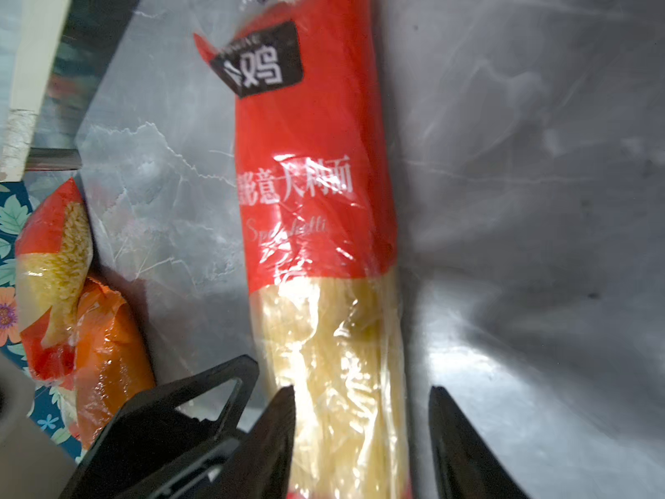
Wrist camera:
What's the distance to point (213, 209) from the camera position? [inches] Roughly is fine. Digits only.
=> 8
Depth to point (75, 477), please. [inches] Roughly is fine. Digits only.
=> 6
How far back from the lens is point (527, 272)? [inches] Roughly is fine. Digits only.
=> 4
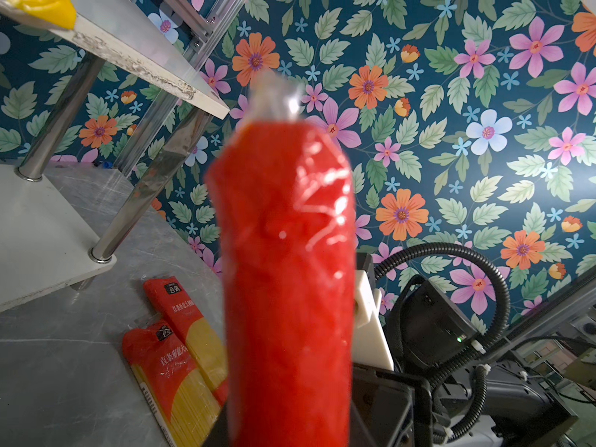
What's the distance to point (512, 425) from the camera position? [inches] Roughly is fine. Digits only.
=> 14
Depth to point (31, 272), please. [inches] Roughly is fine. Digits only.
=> 11
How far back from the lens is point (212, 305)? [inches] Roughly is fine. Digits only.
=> 22
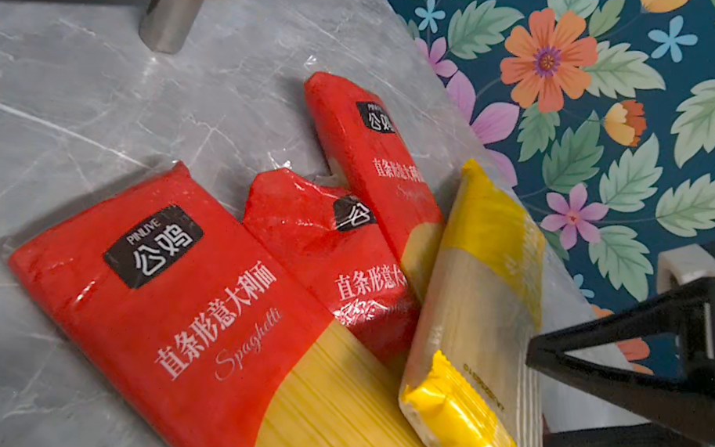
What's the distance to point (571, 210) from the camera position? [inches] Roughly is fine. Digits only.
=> 22
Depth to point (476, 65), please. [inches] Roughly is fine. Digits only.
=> 22
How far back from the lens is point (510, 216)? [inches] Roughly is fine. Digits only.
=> 15
